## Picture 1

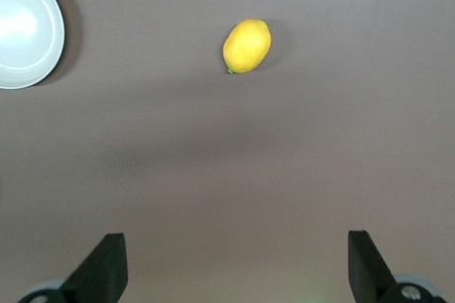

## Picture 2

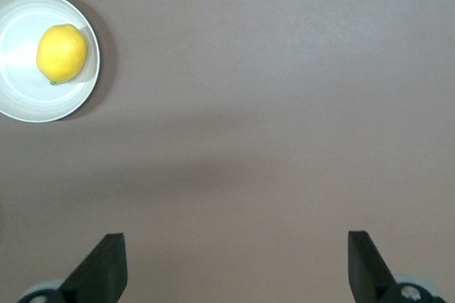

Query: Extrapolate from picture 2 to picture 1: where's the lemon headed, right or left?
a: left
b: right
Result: b
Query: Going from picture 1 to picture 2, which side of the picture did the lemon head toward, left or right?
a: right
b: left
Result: b
